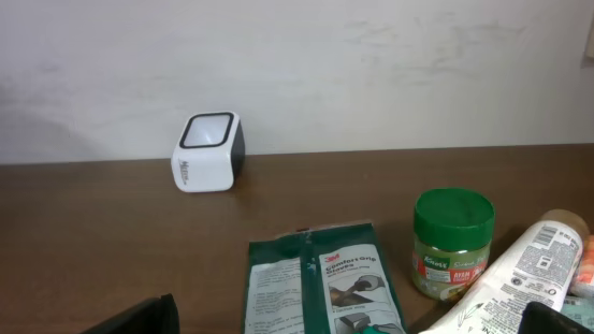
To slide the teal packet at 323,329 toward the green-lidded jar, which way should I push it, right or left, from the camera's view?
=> Right
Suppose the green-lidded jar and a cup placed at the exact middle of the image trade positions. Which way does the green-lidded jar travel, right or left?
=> Left
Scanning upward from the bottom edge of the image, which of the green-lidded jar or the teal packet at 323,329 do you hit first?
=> The teal packet
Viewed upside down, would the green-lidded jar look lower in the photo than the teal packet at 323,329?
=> Yes
